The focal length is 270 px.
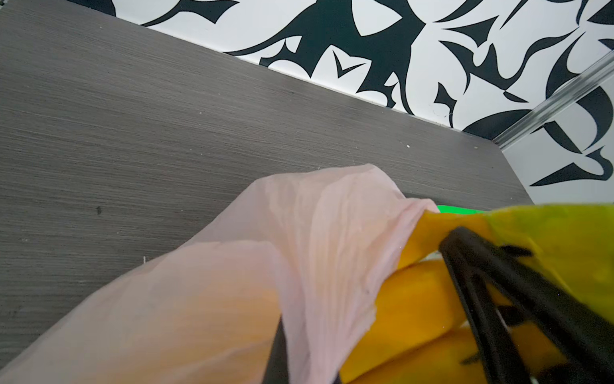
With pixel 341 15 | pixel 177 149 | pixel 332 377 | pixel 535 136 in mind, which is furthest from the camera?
pixel 535 136

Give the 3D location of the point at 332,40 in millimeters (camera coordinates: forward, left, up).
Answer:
(534, -53, 294)

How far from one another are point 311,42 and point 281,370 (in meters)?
0.568

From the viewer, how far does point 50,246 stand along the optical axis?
0.248m

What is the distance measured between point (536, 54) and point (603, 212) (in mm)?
786

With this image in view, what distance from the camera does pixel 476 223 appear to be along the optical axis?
0.335ft

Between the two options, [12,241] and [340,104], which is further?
[340,104]

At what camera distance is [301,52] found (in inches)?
21.47

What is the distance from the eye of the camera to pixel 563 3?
1.739 ft

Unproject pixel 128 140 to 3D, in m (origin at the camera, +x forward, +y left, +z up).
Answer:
(0.328, 0.228, 0.063)

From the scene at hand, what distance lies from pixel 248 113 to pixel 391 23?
34.2 cm

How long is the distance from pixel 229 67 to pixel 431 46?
436mm

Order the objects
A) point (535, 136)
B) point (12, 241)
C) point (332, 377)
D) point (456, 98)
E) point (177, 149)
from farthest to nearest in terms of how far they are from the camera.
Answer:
point (535, 136) → point (456, 98) → point (177, 149) → point (12, 241) → point (332, 377)

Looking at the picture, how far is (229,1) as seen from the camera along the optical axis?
0.450 metres

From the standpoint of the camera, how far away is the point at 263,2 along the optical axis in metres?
0.458

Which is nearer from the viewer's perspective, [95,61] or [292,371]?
[292,371]

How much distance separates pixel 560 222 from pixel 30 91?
1.571ft

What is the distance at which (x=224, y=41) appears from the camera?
19.78 inches

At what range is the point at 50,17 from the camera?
361mm

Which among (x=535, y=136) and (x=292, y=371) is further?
(x=535, y=136)

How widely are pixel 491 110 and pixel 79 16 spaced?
948mm

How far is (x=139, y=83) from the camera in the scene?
376mm

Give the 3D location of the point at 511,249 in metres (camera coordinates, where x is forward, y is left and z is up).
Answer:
(0.091, -0.066, -0.017)
